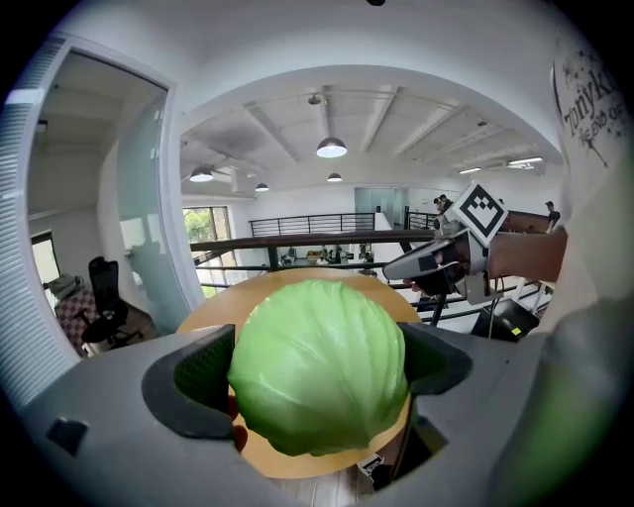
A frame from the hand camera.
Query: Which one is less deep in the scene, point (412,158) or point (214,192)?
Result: point (214,192)
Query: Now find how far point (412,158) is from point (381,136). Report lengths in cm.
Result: roughly 234 centimetres
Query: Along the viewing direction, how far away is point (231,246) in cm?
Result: roughly 108 centimetres
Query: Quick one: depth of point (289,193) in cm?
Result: roughly 632 centimetres
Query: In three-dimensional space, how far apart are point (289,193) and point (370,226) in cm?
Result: roughly 391 centimetres
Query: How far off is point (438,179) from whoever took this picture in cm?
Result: roughly 535 centimetres
